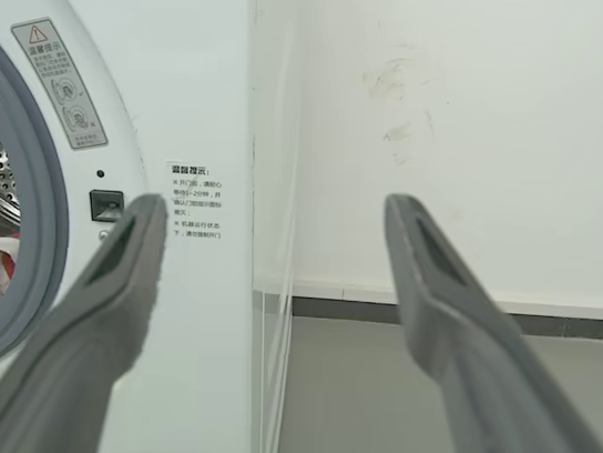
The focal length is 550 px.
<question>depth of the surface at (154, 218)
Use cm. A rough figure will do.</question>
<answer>Maybe 10 centimeters.</answer>
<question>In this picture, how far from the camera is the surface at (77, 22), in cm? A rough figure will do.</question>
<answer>I'd say 30 centimeters.</answer>
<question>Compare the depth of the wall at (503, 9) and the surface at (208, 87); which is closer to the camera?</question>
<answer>Going with the surface at (208, 87).</answer>
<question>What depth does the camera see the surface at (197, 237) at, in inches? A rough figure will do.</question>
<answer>13 inches from the camera.</answer>
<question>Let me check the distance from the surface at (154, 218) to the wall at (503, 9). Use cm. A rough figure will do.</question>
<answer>86 centimeters</answer>
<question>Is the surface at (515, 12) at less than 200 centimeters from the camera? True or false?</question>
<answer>true</answer>
